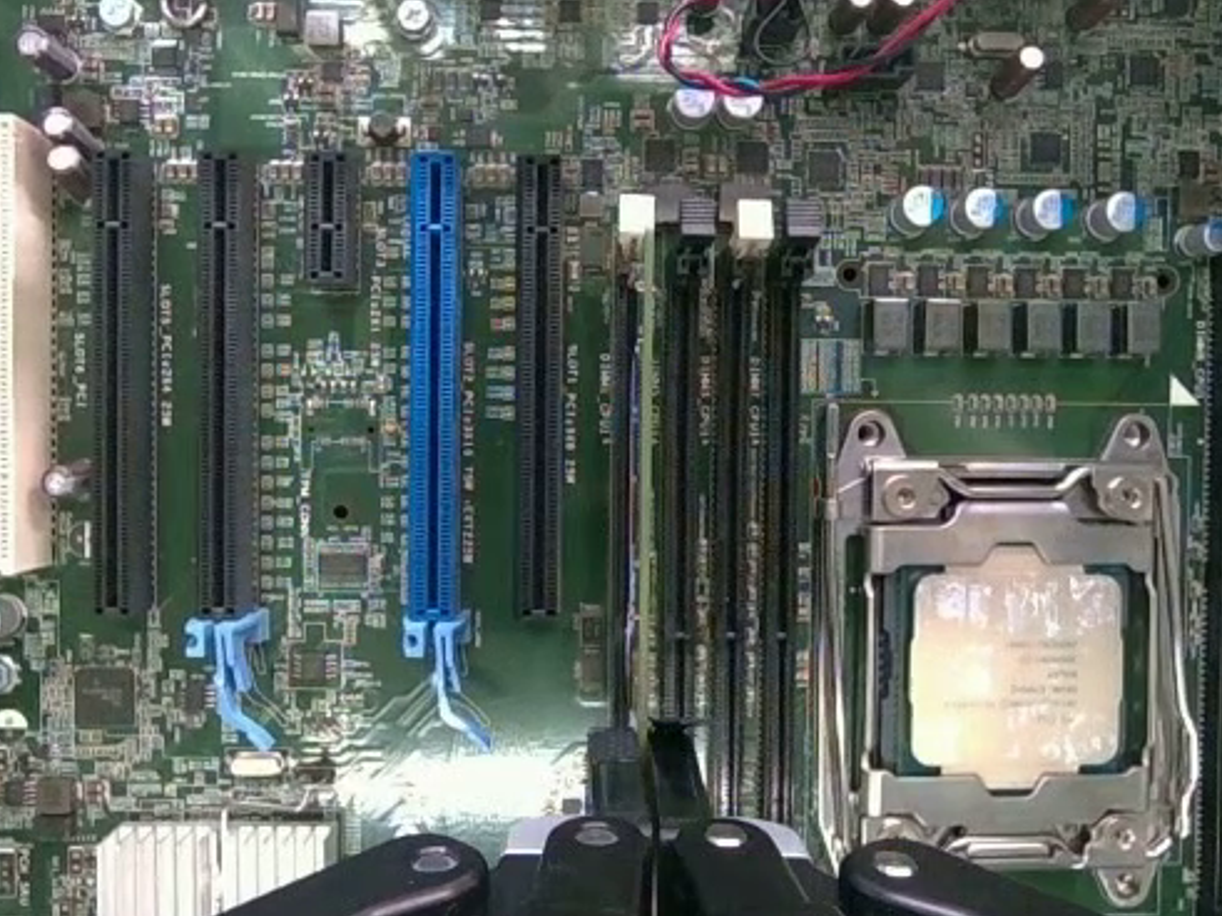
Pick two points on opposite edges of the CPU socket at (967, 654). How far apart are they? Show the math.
Real size ≈ 7.6 cm
Opposite edges: (816, 650), (1184, 662)
Apparent size = √((1184 - 816)² + (662 - 650)²) = 368 px
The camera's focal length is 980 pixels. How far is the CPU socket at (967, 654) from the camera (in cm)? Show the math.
Distance = focal length · real size / apparent size = 980 · 7.6 / 368 = 20.2 cm
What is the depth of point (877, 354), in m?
0.200
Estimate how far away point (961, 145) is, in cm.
20.0
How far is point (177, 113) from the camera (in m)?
0.194
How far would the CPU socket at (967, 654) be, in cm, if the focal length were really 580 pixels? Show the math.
Distance = focal length · real size / apparent size = 580 · 7.6 / 368 = 12.0 cm
